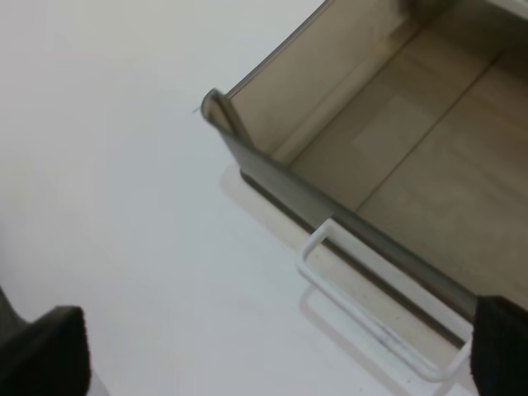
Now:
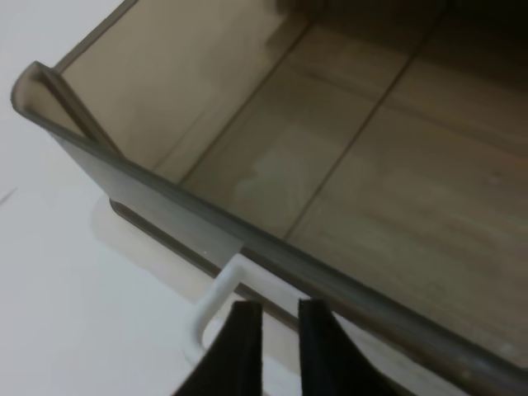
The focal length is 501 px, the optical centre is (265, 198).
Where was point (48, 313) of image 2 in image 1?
[194, 182]
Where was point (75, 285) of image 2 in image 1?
[211, 169]
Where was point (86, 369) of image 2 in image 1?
[214, 215]
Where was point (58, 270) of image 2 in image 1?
[201, 159]
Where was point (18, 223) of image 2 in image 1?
[178, 128]
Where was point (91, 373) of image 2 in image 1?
[217, 218]
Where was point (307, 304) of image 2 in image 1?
on the gripper
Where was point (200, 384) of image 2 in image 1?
on the gripper
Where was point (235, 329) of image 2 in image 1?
on the gripper
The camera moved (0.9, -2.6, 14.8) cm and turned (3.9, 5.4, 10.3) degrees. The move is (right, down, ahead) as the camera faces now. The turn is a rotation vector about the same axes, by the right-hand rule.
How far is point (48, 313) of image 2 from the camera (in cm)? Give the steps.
Match in image 1: (194, 182)
Lens distortion: small
With the camera's turn undone = (194, 182) rotated by (-3.9, -5.4, -10.3) degrees = (146, 233)
Disparity in x = 146 - 48 = 98 px
Pixels from centre = 146 - 265 = -119 px
Depth = (focal length * move right - pixels from centre * move ahead) / disparity = (501 * 0.9 - (-119) * 14.8) / 98 = (450.9 - (-1761.2)) / 98 = 2212.1 / 98 = 22.6 cm
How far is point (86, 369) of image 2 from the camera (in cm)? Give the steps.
Match in image 1: (214, 215)
Lens distortion: small
With the camera's turn undone = (214, 215) rotated by (-3.9, -5.4, -10.3) degrees = (173, 263)
Disparity in y = 263 - 369 = -106 px
Pixels from centre = 263 - 198 = 65 px
Depth = (focal length * move down - pixels from centre * move ahead) / disparity = (501 * (-2.6) - 65 * 14.8) / (-106) = (-1302.6 - 962) / (-106) = -2264.6 / (-106) = 21.4 cm
